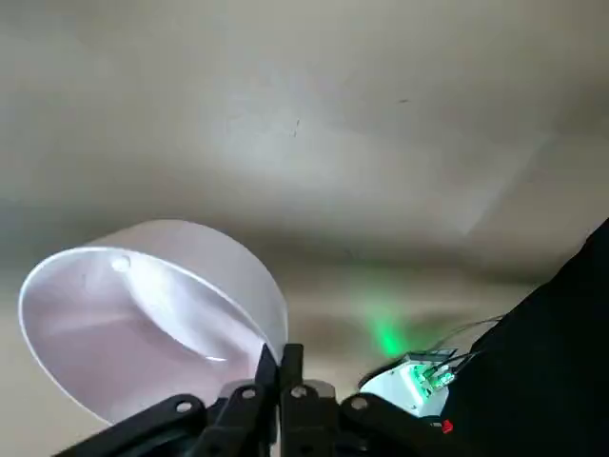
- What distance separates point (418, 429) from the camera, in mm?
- approx. 90 mm
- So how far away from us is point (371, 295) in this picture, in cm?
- approx. 56.8 cm
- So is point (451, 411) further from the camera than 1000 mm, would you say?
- no
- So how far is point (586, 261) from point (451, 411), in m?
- approx. 0.414 m
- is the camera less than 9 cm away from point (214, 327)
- no
